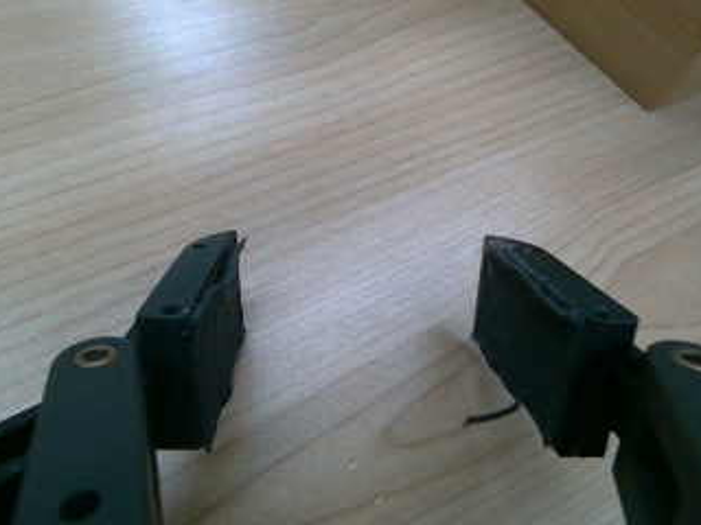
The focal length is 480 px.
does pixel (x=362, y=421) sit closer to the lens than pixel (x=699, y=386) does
no
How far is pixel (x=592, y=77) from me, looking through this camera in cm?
roughly 16.9 centimeters
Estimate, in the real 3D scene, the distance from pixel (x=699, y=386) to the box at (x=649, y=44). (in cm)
roughly 13.3 centimeters
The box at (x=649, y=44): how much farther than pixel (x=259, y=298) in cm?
roughly 4.2 centimeters
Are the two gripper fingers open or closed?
Open
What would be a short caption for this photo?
Black robot gripper above a wood-grain surface
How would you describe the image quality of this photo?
It is somewhat soft and grainy, with a pale glare near the top left.
